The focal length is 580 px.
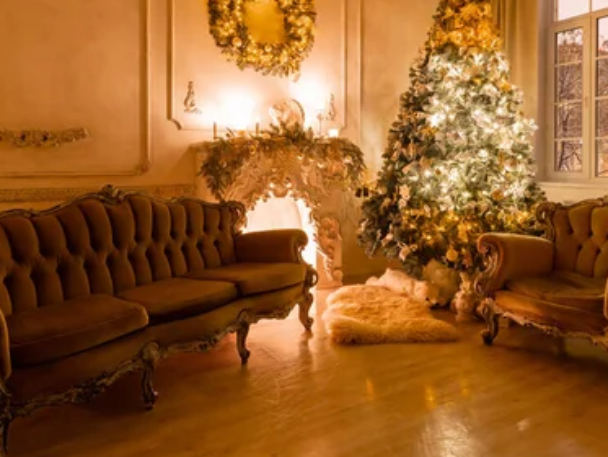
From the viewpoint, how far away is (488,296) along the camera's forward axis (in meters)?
3.64

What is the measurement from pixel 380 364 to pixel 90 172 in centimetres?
271

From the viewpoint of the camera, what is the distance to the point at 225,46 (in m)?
5.07

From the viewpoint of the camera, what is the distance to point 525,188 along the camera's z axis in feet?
15.7

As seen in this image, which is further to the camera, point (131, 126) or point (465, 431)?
point (131, 126)

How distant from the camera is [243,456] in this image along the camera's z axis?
2379 millimetres

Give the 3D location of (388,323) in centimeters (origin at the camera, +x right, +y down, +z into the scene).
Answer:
(59, 66, 400)

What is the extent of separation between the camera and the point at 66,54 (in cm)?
442

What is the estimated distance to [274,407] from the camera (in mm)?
2837

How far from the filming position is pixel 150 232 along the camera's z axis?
363 centimetres

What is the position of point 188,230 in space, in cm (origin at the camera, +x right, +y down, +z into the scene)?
(-75, 1, 386)

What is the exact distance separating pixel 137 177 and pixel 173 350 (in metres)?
2.11

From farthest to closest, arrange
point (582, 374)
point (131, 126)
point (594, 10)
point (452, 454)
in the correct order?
point (594, 10), point (131, 126), point (582, 374), point (452, 454)

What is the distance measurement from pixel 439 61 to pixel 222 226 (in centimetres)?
234

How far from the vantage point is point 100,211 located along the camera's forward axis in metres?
3.41

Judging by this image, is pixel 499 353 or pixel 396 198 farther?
pixel 396 198

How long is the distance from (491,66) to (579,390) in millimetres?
2901

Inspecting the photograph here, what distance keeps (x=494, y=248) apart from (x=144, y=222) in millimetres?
2194

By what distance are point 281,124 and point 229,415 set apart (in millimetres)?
2901

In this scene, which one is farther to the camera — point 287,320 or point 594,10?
point 594,10

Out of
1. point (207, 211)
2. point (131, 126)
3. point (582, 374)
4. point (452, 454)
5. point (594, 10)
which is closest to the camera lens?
point (452, 454)

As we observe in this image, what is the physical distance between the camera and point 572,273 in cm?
369

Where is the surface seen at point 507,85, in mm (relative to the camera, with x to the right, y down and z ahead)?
(1759, -1230, 4784)
